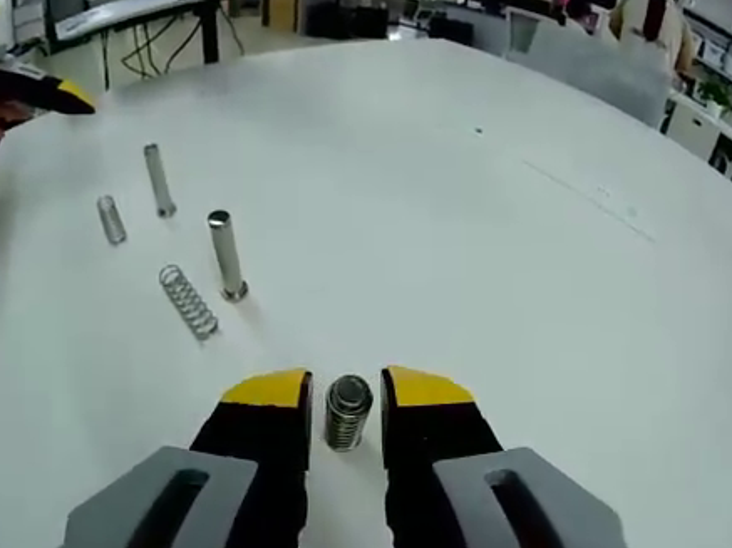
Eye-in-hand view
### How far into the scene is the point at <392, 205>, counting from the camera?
11.4 in

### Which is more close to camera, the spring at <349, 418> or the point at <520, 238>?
the spring at <349, 418>

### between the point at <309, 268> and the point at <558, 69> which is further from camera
the point at <558, 69>

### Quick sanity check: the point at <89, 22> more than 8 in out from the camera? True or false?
true

